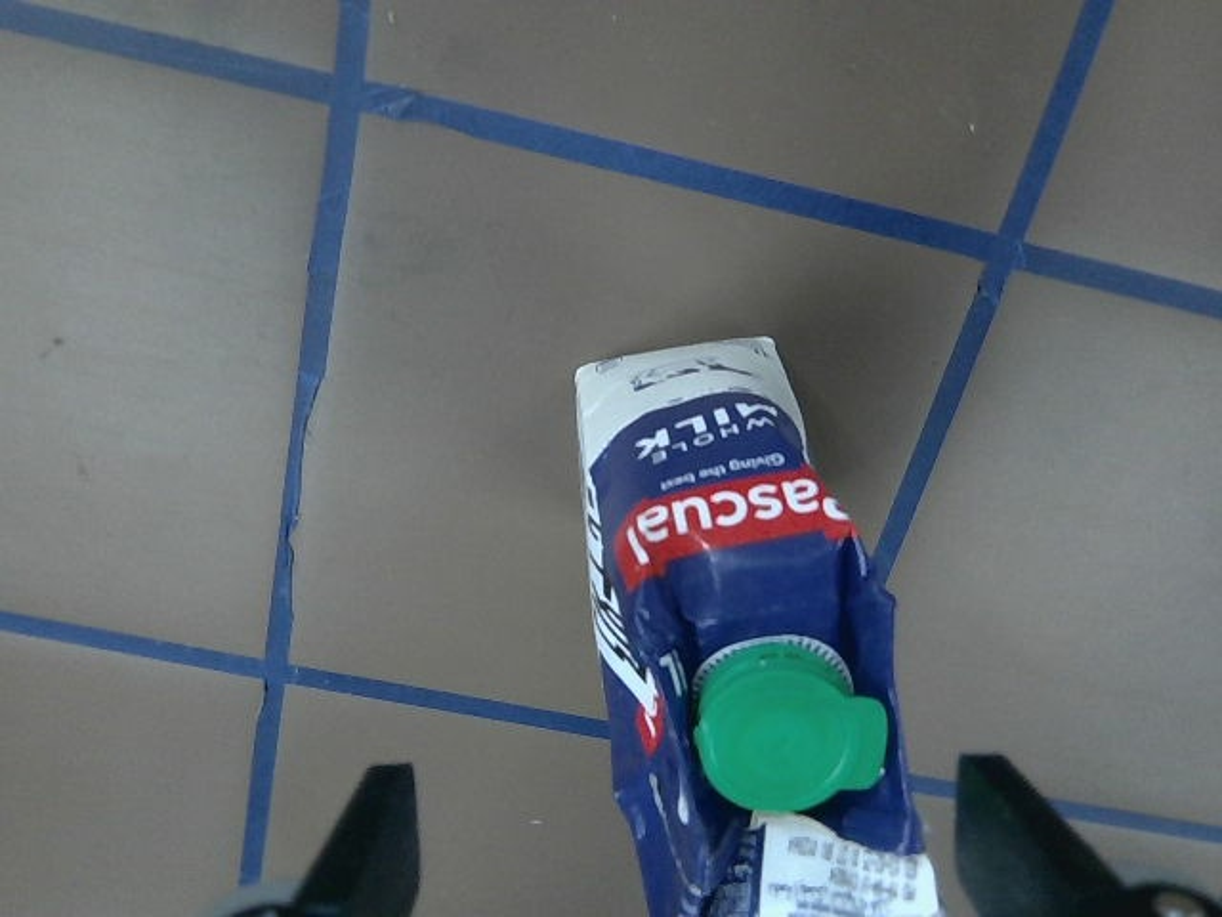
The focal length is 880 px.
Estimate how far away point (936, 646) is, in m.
0.383
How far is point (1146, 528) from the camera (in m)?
0.363
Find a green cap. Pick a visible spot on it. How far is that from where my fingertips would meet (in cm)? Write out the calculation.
Where the fingertips would meet: pixel (681, 784), depth ~ 16.0 cm
Green cap: pixel (787, 736), depth ~ 16.3 cm
Ahead = object depth - fingertip depth = 16.3 - 16.0 = 0.3 cm
Right of the fingertips ~ 2.0 cm
Down from the fingertips ~ -0.8 cm
Straight-line distance = sqrt(ahead**2 + right**2 + down**2) = sqrt(0.3**2 + 2.0**2 + (-0.8)**2) = 2.2 cm
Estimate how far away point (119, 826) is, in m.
0.415
